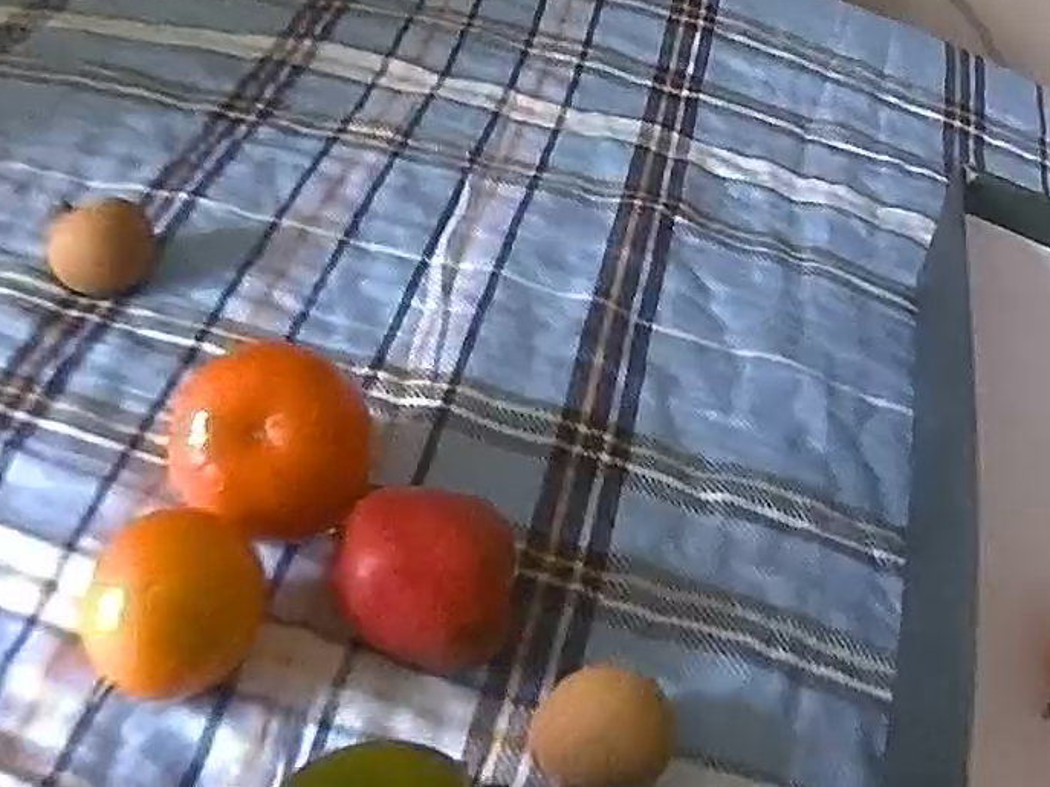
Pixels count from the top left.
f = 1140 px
**Question:** distance the red fruit located at (427, 563) and the orange fruit located at (265, 425)
Report lengths in centimeters. Number only.
**Answer:** 4.1

**Question:** The red fruit located at (427, 563) vs the plaid cloth located at (606, 204), which is nearer the lens?
**Answer:** red fruit

**Question:** With the gripper opened to 2 cm, will the orange fruit located at (265, 425) fit between the fingers? Write 1 for yes and 0 for no.
**Answer:** 0

**Question:** is the red fruit located at (427, 563) over 1 cm wide
Write 1 for yes and 0 for no.
**Answer:** 1

**Question:** What's the range from the camera to the orange fruit located at (265, 425)? Report lengths in centimeters. Number only.
**Answer:** 20.7

